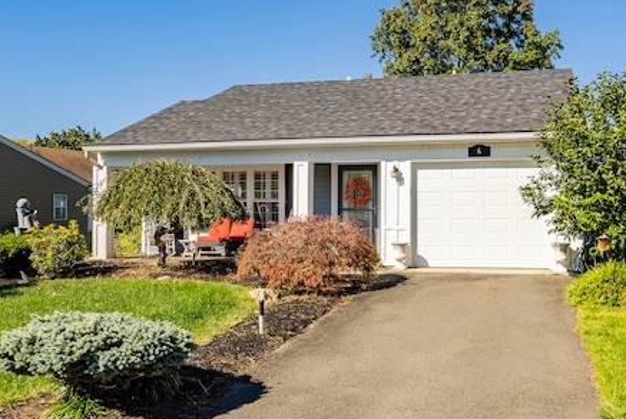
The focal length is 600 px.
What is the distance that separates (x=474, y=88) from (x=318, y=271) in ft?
27.0

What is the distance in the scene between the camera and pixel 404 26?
3142cm

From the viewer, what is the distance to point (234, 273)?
12953mm

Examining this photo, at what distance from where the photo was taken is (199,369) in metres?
6.50

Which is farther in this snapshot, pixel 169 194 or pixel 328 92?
pixel 328 92

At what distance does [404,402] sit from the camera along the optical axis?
17.9ft

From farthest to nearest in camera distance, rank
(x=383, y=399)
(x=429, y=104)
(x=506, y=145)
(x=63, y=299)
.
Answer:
(x=429, y=104) > (x=506, y=145) > (x=63, y=299) > (x=383, y=399)

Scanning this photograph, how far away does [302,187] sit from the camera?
13818mm

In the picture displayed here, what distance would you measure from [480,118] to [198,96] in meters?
9.50

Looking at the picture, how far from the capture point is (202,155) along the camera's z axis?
14.9m

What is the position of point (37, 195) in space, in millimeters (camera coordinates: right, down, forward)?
(-12928, -678, 29522)

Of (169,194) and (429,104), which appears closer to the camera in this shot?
(169,194)

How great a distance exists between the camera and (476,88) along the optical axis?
1564cm

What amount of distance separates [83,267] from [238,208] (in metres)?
4.17

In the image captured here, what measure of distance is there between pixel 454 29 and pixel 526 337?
25097 millimetres

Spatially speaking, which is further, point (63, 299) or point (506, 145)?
point (506, 145)

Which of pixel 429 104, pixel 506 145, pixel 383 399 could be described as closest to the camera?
pixel 383 399

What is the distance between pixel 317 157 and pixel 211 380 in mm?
8219

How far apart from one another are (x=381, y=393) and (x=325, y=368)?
99cm

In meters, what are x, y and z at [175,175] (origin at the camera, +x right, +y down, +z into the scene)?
(-2.78, -0.69, 12.46)

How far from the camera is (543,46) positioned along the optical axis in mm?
28946

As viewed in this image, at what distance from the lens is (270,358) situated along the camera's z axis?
7002 millimetres

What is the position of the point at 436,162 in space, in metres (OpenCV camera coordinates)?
(2.69, -1.02, 12.91)
